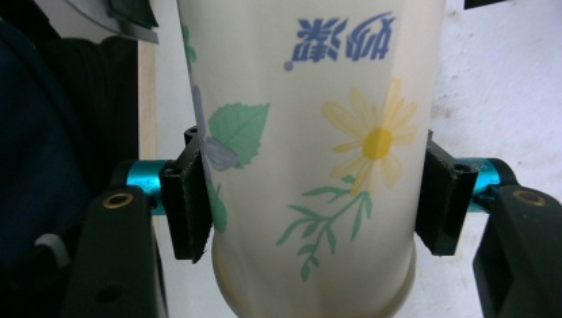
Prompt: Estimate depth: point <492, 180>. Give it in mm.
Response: About 74 mm.

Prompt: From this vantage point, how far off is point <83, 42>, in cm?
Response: Close to 30.2 cm.

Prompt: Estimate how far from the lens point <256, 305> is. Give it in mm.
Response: Roughly 78 mm.

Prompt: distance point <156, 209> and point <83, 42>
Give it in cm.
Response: I get 31.4 cm.

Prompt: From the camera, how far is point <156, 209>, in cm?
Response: About 7.7 cm from the camera.

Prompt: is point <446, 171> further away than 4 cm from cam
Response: Yes

